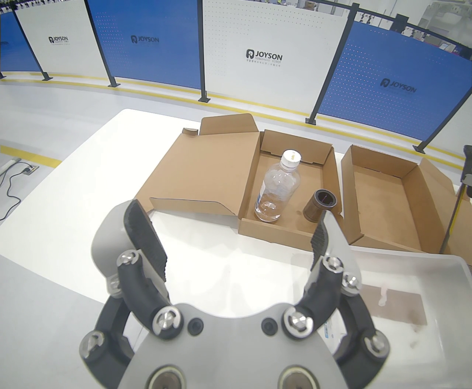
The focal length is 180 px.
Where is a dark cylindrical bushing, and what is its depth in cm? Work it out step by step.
Location: (320, 206)
Endpoints: (305, 218), (331, 192)
Size in pixels = √((331 − 305)² + (218 − 192)²) = 37 px
Real size ≈ 8.2 cm
Distance = focal length × real size / size in pixels = 180 × 8.2 / 37 = 39.9 cm
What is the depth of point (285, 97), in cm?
211.7
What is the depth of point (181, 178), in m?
0.457
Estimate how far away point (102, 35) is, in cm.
205.2
